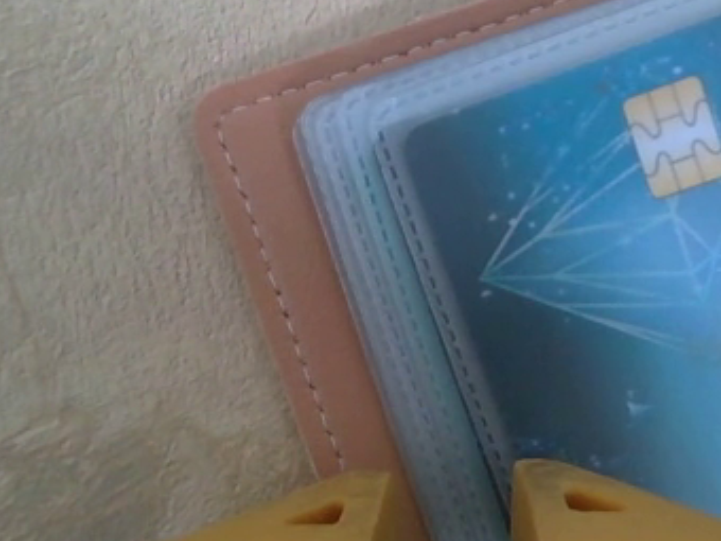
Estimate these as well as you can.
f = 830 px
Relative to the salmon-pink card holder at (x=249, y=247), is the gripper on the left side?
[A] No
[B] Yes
A
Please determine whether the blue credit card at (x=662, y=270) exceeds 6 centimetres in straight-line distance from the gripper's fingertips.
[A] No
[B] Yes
A
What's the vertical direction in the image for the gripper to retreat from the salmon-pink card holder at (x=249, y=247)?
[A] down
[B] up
A
